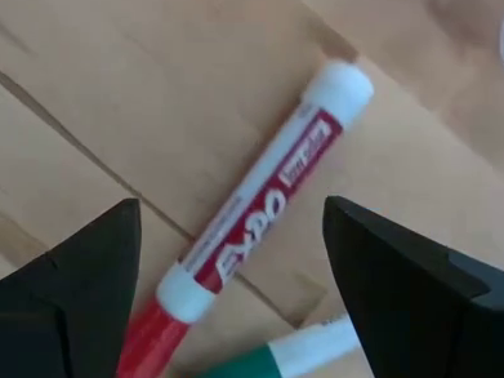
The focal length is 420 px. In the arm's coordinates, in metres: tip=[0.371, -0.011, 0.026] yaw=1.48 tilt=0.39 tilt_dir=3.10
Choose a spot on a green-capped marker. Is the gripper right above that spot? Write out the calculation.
Green-capped marker: at (275, 355)
Where the gripper would land: (235, 206)
Offset right in the image ≈ 0.012 m
Offset up in the image ≈ -0.047 m
Image right, in the arm's axes = (cos(yaw), sin(yaw)) = (cos(1.48), sin(1.48)) = (0.091, 0.996)
Image up, in the arm's axes = (-sin(yaw), cos(yaw)) = (-0.996, 0.091)
Move = offset right * image right + offset up * image up = 0.012 * (0.091, 0.996) + (-0.047) * (-0.996, 0.091) = (0.048, 0.008) m
Goal = tip + move = (0.371, -0.011) + (0.048, 0.008) = (0.419, -0.003) m
Length of the move = sqrt(0.048^2 + 0.008^2) = 0.049 m
Lined up (within 0.02 m)? 0.049 >= 0.02, so no
